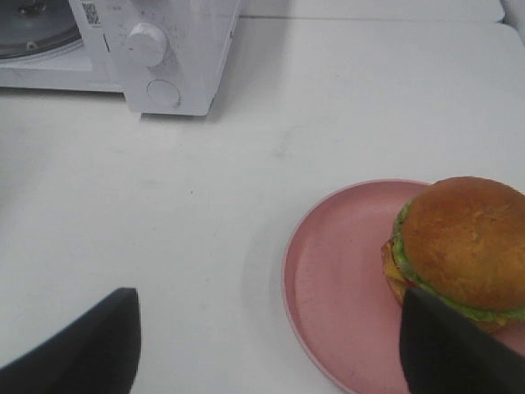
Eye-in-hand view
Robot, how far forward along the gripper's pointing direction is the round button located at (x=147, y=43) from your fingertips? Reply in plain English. The forward distance from the fingertips along the tool axis to the round button located at (x=147, y=43) is 36.1 centimeters.
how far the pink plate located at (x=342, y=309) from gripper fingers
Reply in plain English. The Euclidean distance from the gripper fingertips to the pink plate is 26.4 centimeters.
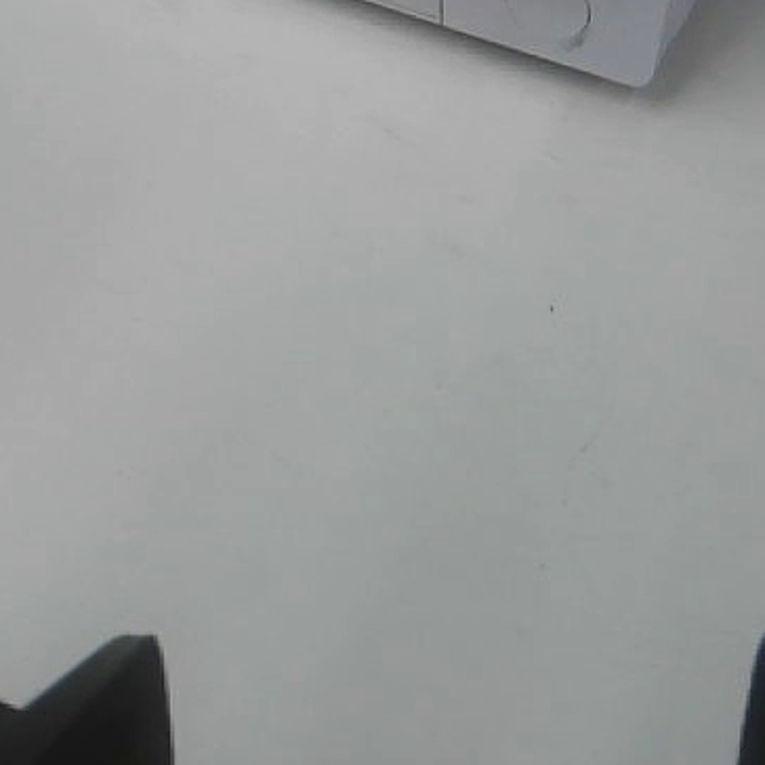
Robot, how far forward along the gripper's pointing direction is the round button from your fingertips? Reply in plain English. The forward distance from the fingertips along the tool axis to the round button is 34.9 centimeters.
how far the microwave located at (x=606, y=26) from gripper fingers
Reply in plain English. The Euclidean distance from the gripper fingertips to the microwave is 35.6 centimeters.
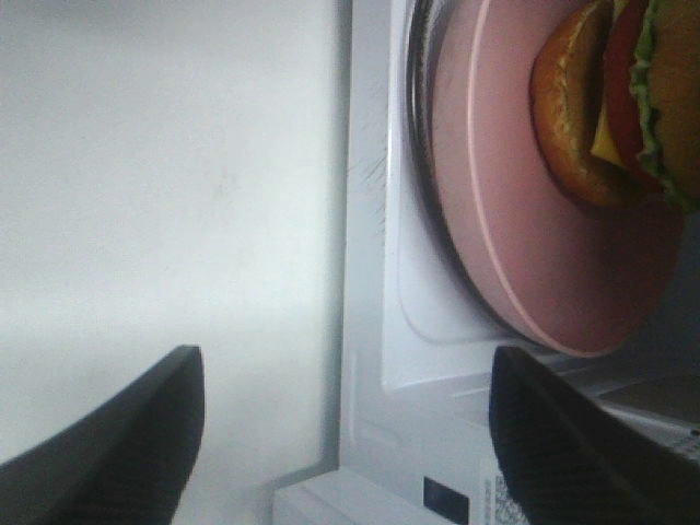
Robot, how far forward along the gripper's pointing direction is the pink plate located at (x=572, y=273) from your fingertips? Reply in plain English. The forward distance from the fingertips along the tool axis to the pink plate is 16.5 centimeters.
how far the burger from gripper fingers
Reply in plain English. The Euclidean distance from the gripper fingertips to the burger is 19.7 centimeters.
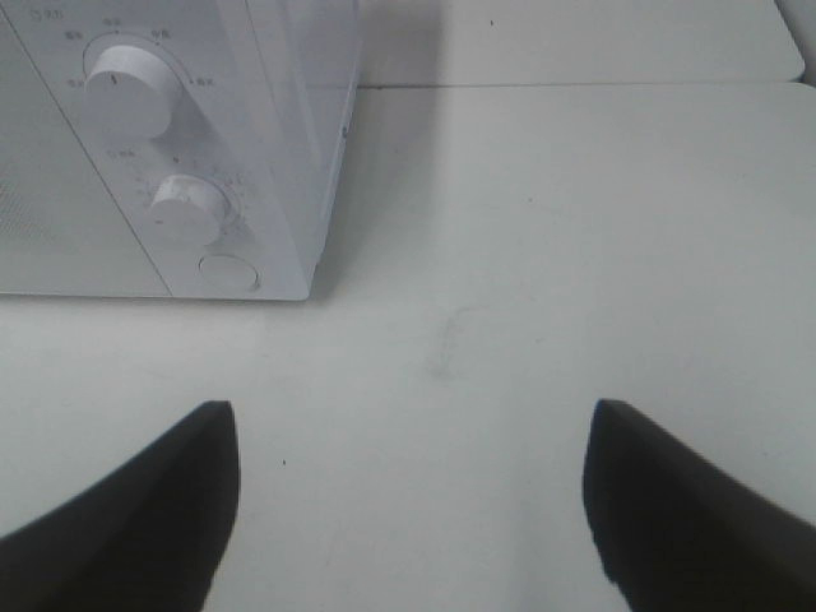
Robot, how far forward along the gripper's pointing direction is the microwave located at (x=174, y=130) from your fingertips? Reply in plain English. The forward distance from the fingertips along the tool axis to the microwave is 21.4 centimeters.
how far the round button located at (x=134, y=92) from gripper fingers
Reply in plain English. The Euclidean distance from the gripper fingertips to the round button located at (x=134, y=92) is 22.0 centimeters.
